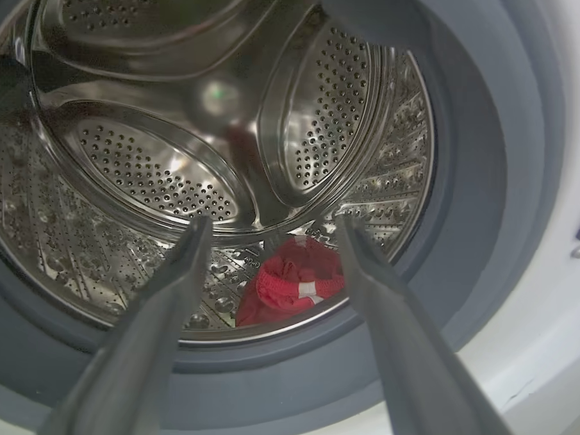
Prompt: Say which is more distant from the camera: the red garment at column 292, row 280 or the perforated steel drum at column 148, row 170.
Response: the perforated steel drum

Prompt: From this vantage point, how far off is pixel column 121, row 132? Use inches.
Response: around 19 inches

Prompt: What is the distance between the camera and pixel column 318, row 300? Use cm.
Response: around 37 centimetres

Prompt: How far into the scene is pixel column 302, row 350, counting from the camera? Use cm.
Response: around 29 centimetres

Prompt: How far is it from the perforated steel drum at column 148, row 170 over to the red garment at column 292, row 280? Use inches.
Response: around 12 inches

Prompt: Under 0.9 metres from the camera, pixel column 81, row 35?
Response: yes

